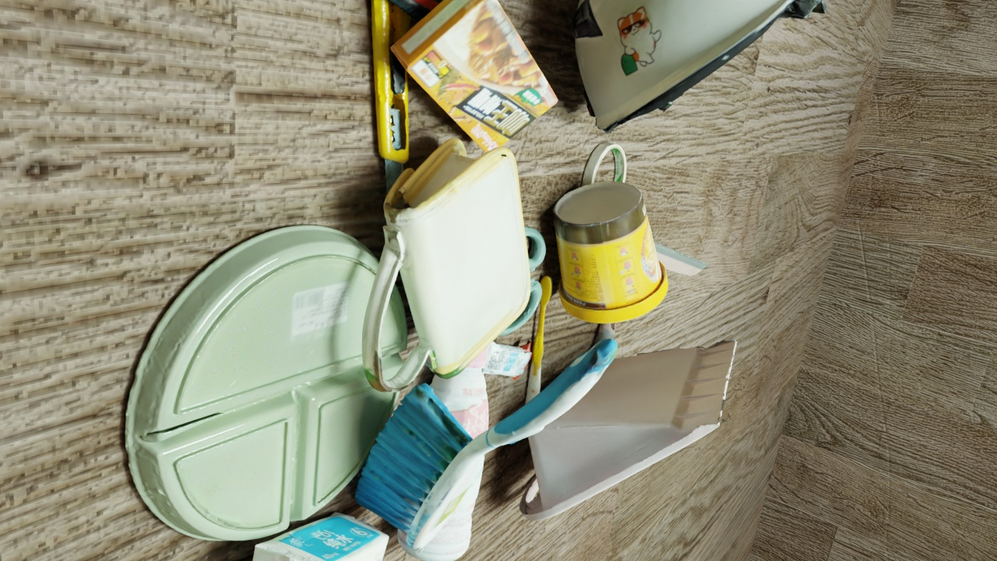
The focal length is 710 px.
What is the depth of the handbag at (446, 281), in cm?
54.4
